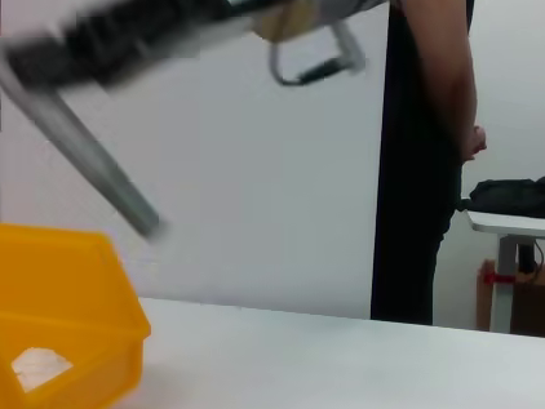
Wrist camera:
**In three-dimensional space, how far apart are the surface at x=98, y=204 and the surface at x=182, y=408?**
351 millimeters

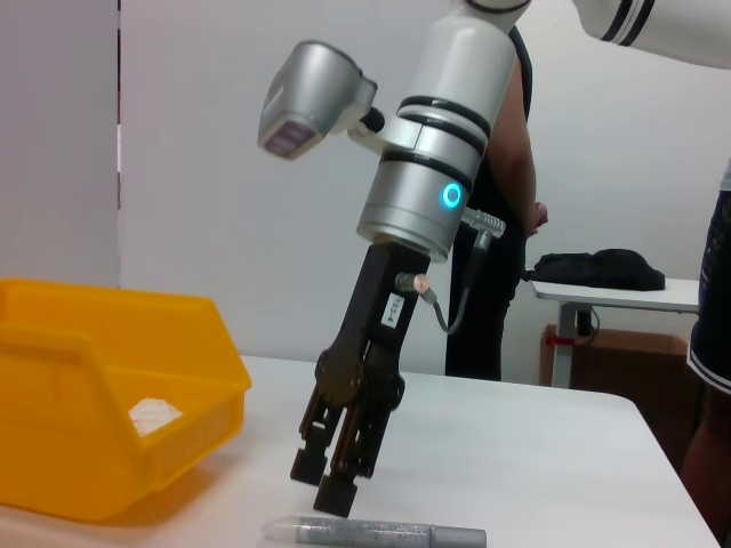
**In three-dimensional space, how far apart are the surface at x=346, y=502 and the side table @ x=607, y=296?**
1609 millimeters

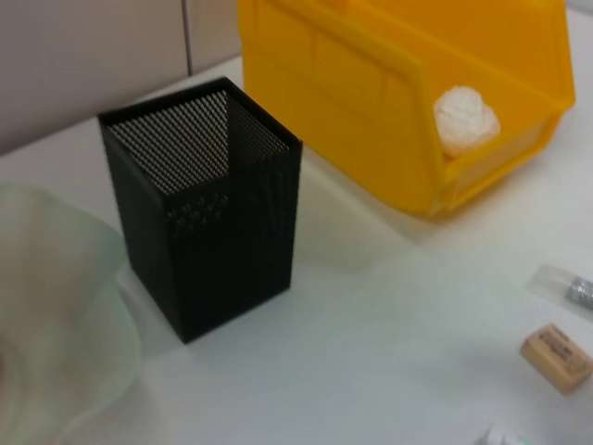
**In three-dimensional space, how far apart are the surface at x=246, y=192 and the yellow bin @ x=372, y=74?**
126 millimeters

